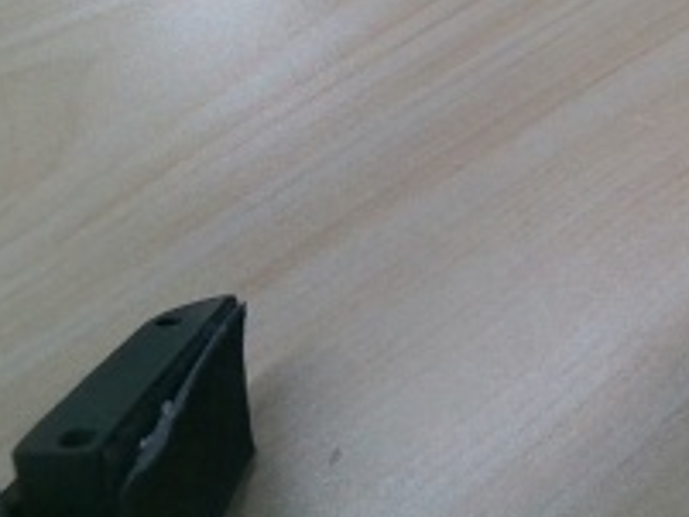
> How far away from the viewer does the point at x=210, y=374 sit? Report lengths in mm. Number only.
81
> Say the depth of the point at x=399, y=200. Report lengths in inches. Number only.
5.1
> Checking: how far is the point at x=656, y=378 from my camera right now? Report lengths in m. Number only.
0.110
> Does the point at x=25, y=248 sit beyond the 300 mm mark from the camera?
No
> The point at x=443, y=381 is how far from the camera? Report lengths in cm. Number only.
11.3
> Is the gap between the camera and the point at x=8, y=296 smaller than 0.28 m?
Yes
